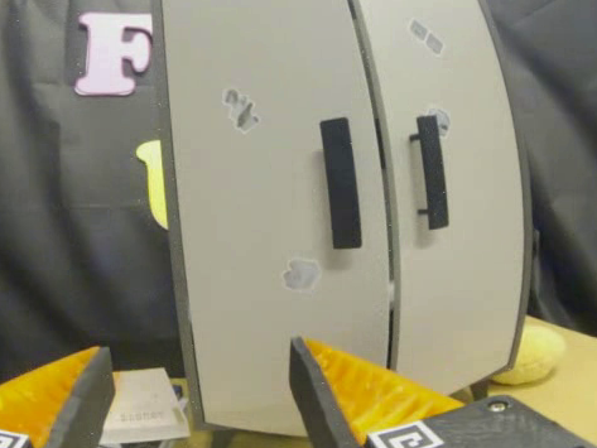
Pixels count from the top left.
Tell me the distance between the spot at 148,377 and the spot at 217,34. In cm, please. 82.2 centimetres
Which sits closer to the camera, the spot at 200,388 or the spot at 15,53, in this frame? the spot at 200,388
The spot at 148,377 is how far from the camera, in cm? 83.4 centimetres
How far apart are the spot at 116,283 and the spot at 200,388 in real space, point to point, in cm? 56.8 centimetres
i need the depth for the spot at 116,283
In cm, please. 99.2 centimetres
